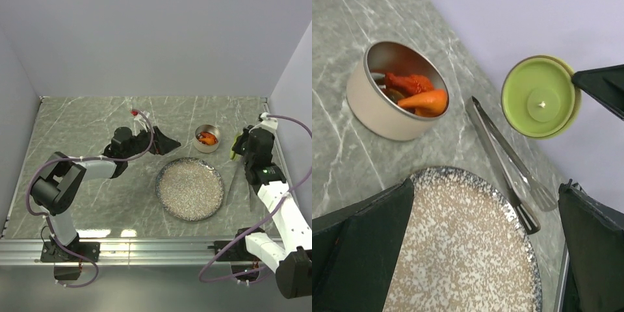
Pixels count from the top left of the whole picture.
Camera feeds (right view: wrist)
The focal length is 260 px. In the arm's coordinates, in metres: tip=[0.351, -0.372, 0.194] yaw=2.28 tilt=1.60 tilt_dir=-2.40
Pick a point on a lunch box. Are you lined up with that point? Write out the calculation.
Lunch box: pixel (395, 94)
Where the gripper would land if lowered straight down: (365, 260)
Offset right in the picture ≈ -0.048 m (as if seen from straight overhead; perspective puts the point's pixel right of the landing spot)
Offset up in the picture ≈ 0.167 m
Picture right, in the arm's axes = (cos(yaw), sin(yaw)) = (cos(2.28), sin(2.28)) = (-0.651, 0.759)
Picture up, in the arm's axes = (-sin(yaw), cos(yaw)) = (-0.759, -0.651)
Move = offset right * picture right + offset up * picture up = -0.048 * (-0.651, 0.759) + 0.167 * (-0.759, -0.651) = (-0.096, -0.145) m
Target = tip + move = (0.351, -0.372) + (-0.096, -0.145) = (0.255, -0.517) m
Distance to move = sqrt((-0.096)^2 + (-0.145)^2) = 0.174 m
Lined up (within 0.02 m)? 0.174 >= 0.02, so no
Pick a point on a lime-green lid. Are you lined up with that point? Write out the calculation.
Lime-green lid: pixel (540, 97)
Where the gripper would land if lowered straight down: (365, 260)
Offset right in the picture ≈ 0.098 m
Offset up in the picture ≈ 0.200 m
Picture right, in the arm's axes = (cos(yaw), sin(yaw)) = (cos(2.28), sin(2.28)) = (-0.651, 0.759)
Picture up, in the arm's axes = (-sin(yaw), cos(yaw)) = (-0.759, -0.651)
Move = offset right * picture right + offset up * picture up = 0.098 * (-0.651, 0.759) + 0.200 * (-0.759, -0.651) = (-0.216, -0.056) m
Target = tip + move = (0.351, -0.372) + (-0.216, -0.056) = (0.135, -0.428) m
Distance to move = sqrt((-0.216)^2 + (-0.056)^2) = 0.223 m
Lined up (within 0.02 m)? 0.223 >= 0.02, so no
